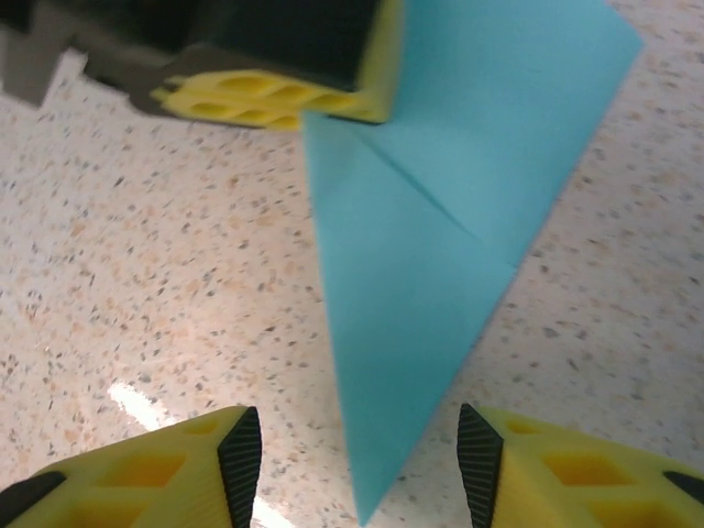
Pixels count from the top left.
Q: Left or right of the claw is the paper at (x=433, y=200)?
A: Right
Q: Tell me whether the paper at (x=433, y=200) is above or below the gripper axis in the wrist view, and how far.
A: Up: 2.8 cm
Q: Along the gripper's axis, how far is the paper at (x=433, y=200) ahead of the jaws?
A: About 7.3 cm
